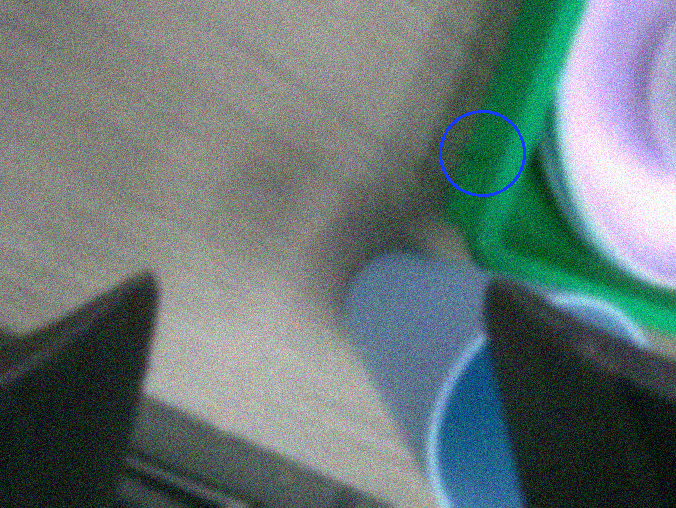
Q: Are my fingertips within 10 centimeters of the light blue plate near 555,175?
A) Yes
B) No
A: B)
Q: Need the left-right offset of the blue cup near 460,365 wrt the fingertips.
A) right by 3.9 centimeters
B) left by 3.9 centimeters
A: A)
